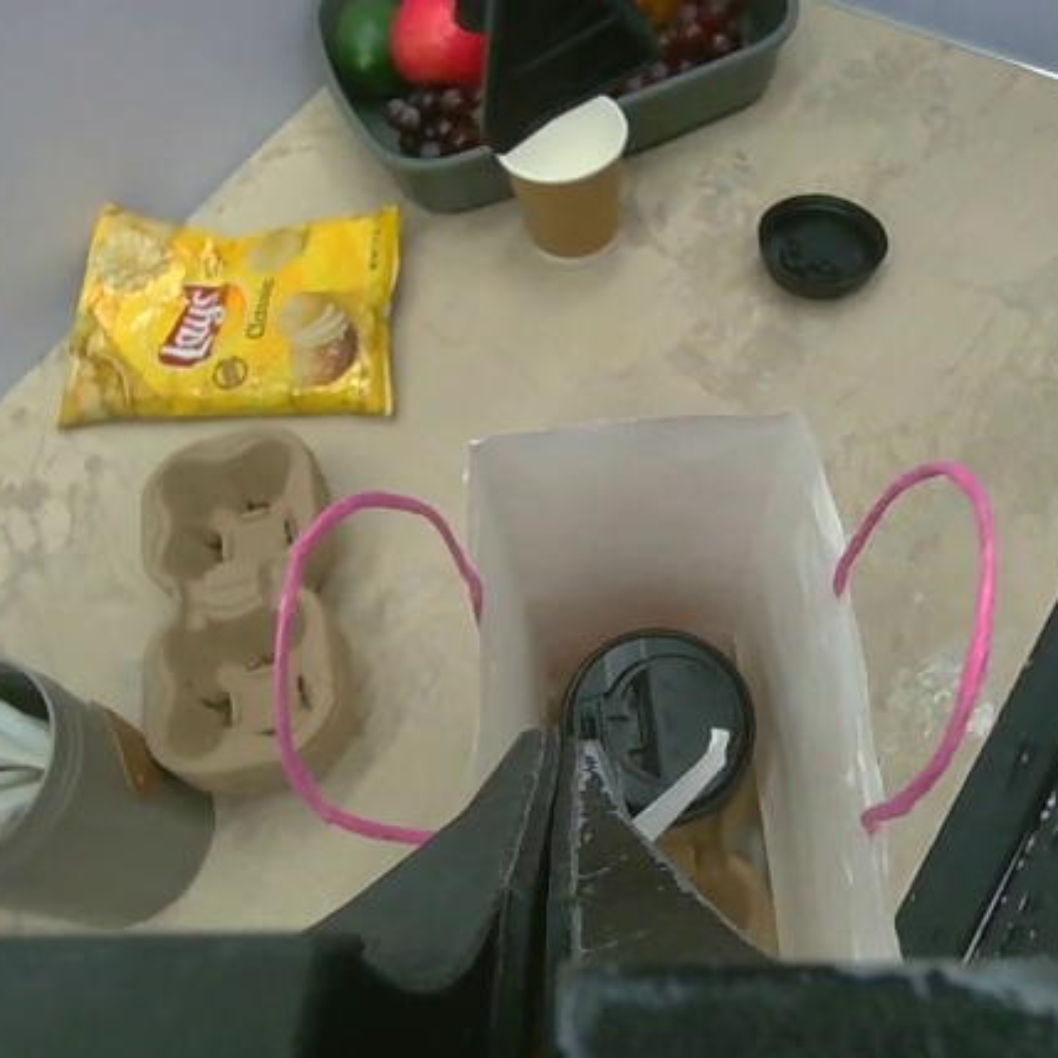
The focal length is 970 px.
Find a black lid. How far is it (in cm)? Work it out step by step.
Pixel: (821, 245)
Edge pixels: (760, 245), (886, 245)
Apparent size = 886 − 760 = 126 px
Real size ≈ 8.8 cm
Depth = focal length × real size ÷ apparent size = 970 × 8.8 ÷ 126 = 67.7 cm
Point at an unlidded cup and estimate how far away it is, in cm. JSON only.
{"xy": [112, 839], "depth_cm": 46.3}
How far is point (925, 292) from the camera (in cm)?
67.4
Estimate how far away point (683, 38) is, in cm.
70.3
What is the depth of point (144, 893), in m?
0.511
